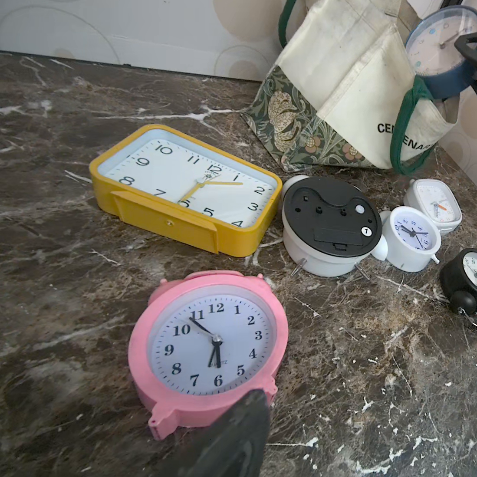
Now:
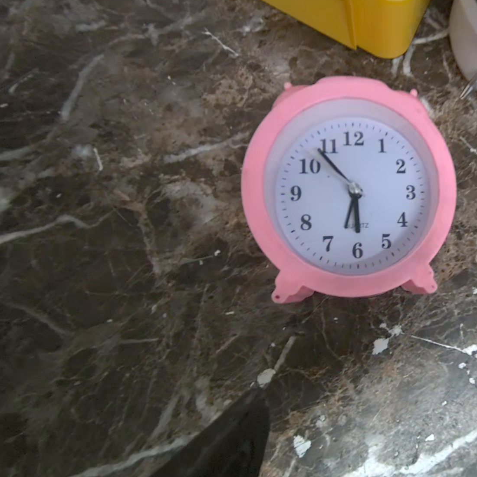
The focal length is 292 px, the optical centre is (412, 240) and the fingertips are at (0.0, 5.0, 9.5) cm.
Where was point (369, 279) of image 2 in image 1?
[228, 394]
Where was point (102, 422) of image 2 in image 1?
out of view
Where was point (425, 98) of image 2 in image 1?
[268, 277]
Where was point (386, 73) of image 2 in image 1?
[240, 265]
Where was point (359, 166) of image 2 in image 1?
[220, 324]
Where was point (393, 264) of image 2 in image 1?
[246, 382]
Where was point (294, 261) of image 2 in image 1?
[169, 393]
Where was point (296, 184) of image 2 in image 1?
[169, 344]
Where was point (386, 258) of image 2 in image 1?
[241, 382]
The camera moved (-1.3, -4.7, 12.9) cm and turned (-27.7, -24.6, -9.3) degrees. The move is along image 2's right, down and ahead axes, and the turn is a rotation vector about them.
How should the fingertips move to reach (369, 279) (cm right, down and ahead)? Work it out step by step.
Same point in image 1: (228, 394)
Lens distortion: small, but non-square pixels can throw off triangulation
Estimated depth ≈ 13.7 cm
Right of the camera = (x - centre x) * depth / focal length = (369 - 412) * 13.7 / 292 = -2.0 cm
Down from the camera = (y - centre y) * depth / focal length = (279 - 240) * 13.7 / 292 = 1.8 cm
From the fingertips = (right, down, depth) - fingertips = (-2.0, 1.8, 13.7) - (0.0, 5.0, 9.5) = (-2.0, -3.2, 4.2) cm
Between the fingers? no
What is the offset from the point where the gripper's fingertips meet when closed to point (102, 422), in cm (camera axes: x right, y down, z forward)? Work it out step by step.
Same point in image 1: out of view, so can't triangulate
Estimated depth ≈ 14.4 cm
Right of the camera ≈ -15.4 cm
Down from the camera ≈ 8.5 cm
From the fingertips = (right, down, depth) - fingertips = (-15.4, 8.5, 14.4) - (0.0, 5.0, 9.5) = (-15.4, 3.5, 4.9) cm
Between the fingers? no
